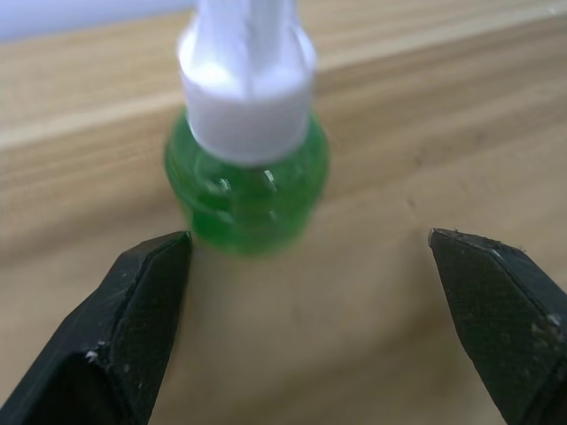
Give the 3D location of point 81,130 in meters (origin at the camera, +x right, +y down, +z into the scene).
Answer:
(-0.073, -0.029, 0.127)

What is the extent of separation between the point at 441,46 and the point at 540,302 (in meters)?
0.143

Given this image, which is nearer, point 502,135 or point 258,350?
point 258,350

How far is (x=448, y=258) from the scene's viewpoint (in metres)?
0.090

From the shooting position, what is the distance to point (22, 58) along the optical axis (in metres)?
0.142

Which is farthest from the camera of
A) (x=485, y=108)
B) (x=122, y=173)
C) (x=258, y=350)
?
(x=485, y=108)

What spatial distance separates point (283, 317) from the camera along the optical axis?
99mm

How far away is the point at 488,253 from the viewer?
7.5cm

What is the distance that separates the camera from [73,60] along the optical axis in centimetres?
14.4

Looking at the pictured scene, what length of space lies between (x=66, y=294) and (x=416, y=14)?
0.643 feet

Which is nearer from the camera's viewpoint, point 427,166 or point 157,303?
point 157,303

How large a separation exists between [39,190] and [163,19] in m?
0.096

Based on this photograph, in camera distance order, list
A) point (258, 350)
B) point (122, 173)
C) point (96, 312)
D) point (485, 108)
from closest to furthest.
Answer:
point (96, 312) < point (258, 350) < point (122, 173) < point (485, 108)

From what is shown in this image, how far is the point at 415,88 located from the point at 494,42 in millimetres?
58

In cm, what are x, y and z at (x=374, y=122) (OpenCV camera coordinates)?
(3.7, -3.5, 13.8)

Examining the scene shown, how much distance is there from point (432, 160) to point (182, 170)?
0.092 meters

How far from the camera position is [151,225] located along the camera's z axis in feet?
0.351

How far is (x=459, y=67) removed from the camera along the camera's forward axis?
157mm

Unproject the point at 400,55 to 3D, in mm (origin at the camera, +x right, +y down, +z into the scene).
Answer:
(55, -71, 160)

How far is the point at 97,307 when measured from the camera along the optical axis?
62mm

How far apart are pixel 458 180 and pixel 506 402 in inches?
3.07

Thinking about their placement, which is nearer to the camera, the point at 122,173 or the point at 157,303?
the point at 157,303

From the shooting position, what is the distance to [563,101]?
0.148m
